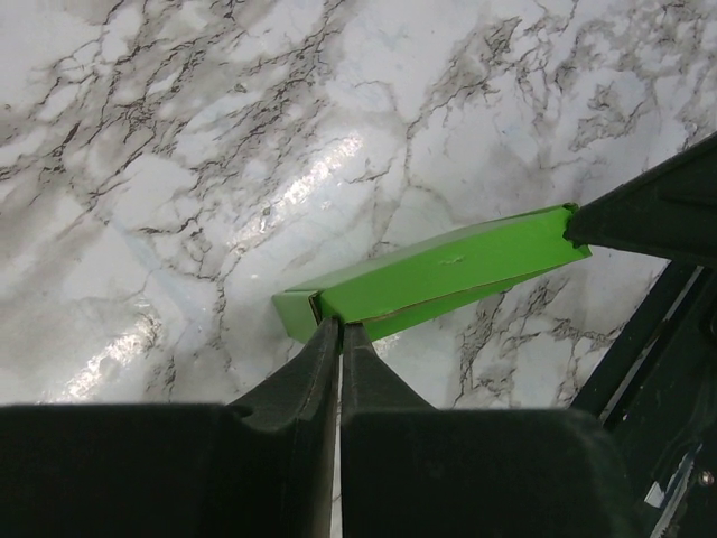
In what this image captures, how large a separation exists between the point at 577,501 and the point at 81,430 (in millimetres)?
36

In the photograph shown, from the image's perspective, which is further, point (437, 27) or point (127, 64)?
point (437, 27)

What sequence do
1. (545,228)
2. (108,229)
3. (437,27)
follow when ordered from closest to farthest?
(545,228)
(108,229)
(437,27)

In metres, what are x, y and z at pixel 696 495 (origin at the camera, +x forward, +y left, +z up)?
(0.297, -0.229, -0.151)

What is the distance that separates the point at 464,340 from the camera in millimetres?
260

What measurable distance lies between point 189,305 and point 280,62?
14.5 centimetres

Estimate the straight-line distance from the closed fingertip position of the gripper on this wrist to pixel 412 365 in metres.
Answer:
0.110

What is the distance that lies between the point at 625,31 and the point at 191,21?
12.70 inches

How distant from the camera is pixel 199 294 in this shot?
0.714 feet

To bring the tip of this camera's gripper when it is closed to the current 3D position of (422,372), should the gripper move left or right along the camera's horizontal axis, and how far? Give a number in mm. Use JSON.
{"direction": "right", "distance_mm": 41}

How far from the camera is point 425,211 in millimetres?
264

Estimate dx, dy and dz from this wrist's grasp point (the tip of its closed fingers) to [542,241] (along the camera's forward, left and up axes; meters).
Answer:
(0.035, -0.083, 0.033)

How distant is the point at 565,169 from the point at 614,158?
1.91 inches

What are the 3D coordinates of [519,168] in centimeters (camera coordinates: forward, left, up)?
(29.0, -10.5, 7.0)

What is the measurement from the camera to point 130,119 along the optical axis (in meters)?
0.218

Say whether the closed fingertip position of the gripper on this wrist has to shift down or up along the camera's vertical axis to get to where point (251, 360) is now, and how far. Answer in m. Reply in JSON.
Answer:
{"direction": "down", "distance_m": 0.025}

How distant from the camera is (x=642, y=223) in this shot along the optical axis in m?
0.176

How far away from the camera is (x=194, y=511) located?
31 mm

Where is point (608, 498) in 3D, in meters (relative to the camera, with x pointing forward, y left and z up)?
(0.030, -0.017, -0.015)

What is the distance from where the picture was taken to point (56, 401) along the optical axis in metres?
0.193

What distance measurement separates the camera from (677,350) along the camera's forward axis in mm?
315

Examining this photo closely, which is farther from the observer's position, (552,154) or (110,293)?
(552,154)

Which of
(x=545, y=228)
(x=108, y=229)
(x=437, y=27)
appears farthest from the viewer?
(x=437, y=27)

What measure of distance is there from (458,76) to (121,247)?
0.742 ft

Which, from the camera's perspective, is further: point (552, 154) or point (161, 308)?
point (552, 154)

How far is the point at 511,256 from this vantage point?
6.91 inches

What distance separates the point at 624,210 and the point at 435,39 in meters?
0.174
